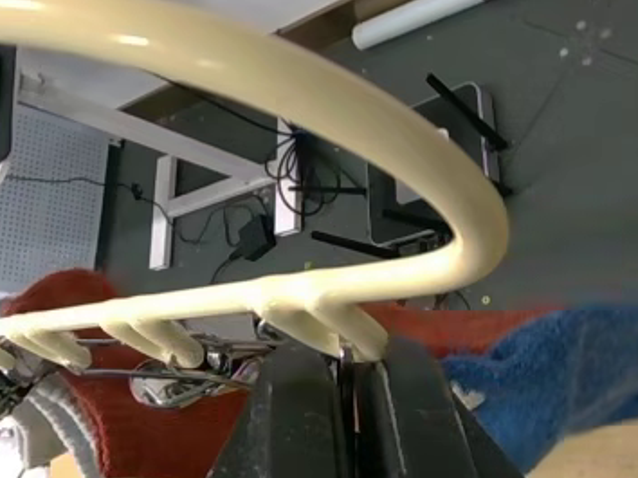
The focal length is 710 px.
In this picture, how far from the camera is pixel [354, 302]? Roughly is fine. Reply in plain English.
In camera coordinates, pixel [354, 302] has a depth of 3 inches.

In this picture, how far from the camera is pixel [491, 11]? Roughly is fine. Reply in plain English.
In camera coordinates, pixel [491, 11] has a depth of 46 inches.

In this picture, how far from the camera is pixel [4, 76]? Roughly is fine. Reply in plain English.
In camera coordinates, pixel [4, 76] has a depth of 40 inches.

In this picture, how far from the camera is pixel [530, 33]? Roughly is fine. Reply in plain English.
In camera coordinates, pixel [530, 33] has a depth of 44 inches.

In this picture, how far from the camera is pixel [26, 85]? Roughly is fine. Reply in plain English.
In camera coordinates, pixel [26, 85] has a depth of 42 inches.

In this picture, how far from the camera is pixel [417, 15]? Roughly is fine. Reply in plain English.
In camera coordinates, pixel [417, 15] has a depth of 49 inches.

Tell me the distance between pixel [440, 9] and pixel [417, 15]. Roughly is fine. Reply in plain English.
A string stretched from pixel [440, 9] to pixel [417, 15] would measure 2 inches.

